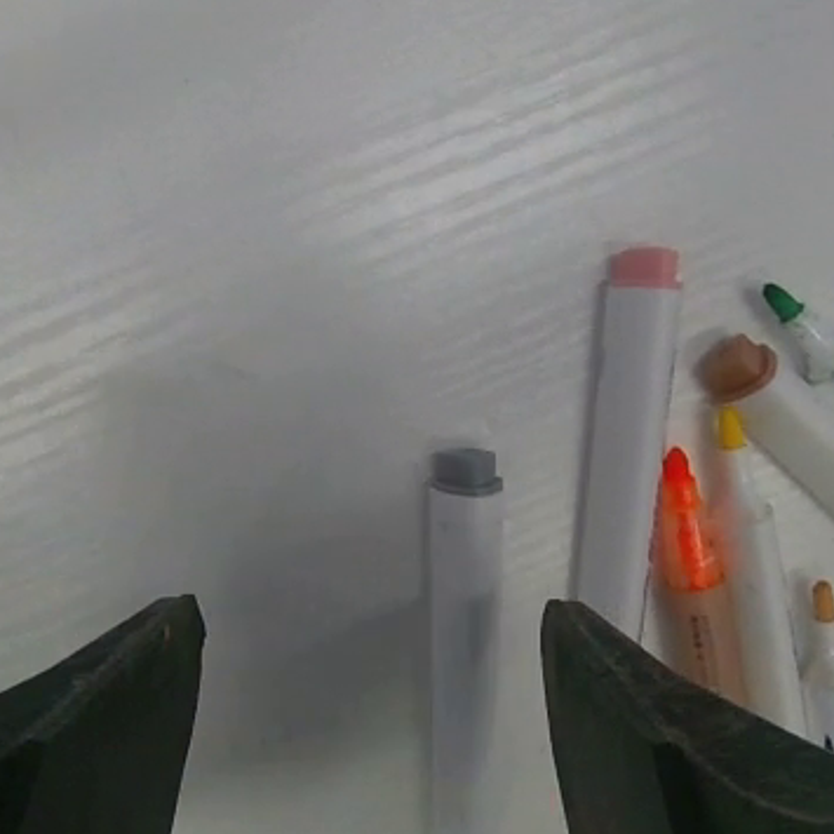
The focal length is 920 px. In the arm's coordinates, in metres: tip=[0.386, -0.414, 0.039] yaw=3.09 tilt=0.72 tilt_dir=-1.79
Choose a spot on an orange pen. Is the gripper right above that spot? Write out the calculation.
Orange pen: at (705, 642)
Going straight down, the gripper lands at: (359, 584)
Error right in the picture ≈ 0.065 m
Error up in the picture ≈ -0.013 m
Picture right, in the arm's axes = (cos(yaw), sin(yaw)) = (cos(3.09), sin(3.09)) = (-0.999, 0.052)
Picture up, in the arm's axes = (-sin(yaw), cos(yaw)) = (-0.052, -0.999)
Move = error right × picture right + error up × picture up = 0.065 × (-0.999, 0.052) + (-0.013) × (-0.052, -0.999) = (-0.064, 0.016) m
Goal = tip + move = (0.386, -0.414) + (-0.064, 0.016) = (0.322, -0.398) m
Length of the move = √((-0.064)² + 0.016²) = 0.066 m
Lined up (within 0.02 m)? 0.066 ≥ 0.02, so no
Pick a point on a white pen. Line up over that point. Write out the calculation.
White pen: at (463, 506)
Going straight down, the gripper lands at: (359, 584)
Error right in the picture ≈ 0.018 m
Error up in the picture ≈ 0.014 m
Picture right, in the arm's axes = (cos(yaw), sin(yaw)) = (cos(3.09), sin(3.09)) = (-0.999, 0.052)
Picture up, in the arm's axes = (-sin(yaw), cos(yaw)) = (-0.052, -0.999)
Move = error right × picture right + error up × picture up = 0.018 × (-0.999, 0.052) + 0.014 × (-0.052, -0.999) = (-0.019, -0.013) m
Goal = tip + move = (0.386, -0.414) + (-0.019, -0.013) = (0.367, -0.427) m
Length of the move = √((-0.019)² + (-0.013)²) = 0.023 m
Lined up before the move (within 0.02 m)? 0.023 ≥ 0.02, so no
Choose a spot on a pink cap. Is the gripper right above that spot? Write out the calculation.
Pink cap: at (647, 266)
Going straight down, the gripper lands at: (359, 584)
Error right in the picture ≈ 0.048 m
Error up in the picture ≈ 0.056 m
Picture right, in the arm's axes = (cos(yaw), sin(yaw)) = (cos(3.09), sin(3.09)) = (-0.999, 0.052)
Picture up, in the arm's axes = (-sin(yaw), cos(yaw)) = (-0.052, -0.999)
Move = error right × picture right + error up × picture up = 0.048 × (-0.999, 0.052) + 0.056 × (-0.052, -0.999) = (-0.051, -0.053) m
Goal = tip + move = (0.386, -0.414) + (-0.051, -0.053) = (0.335, -0.467) m
Length of the move = √((-0.051)² + (-0.053)²) = 0.074 m
Lined up (within 0.02 m)? 0.074 ≥ 0.02, so no
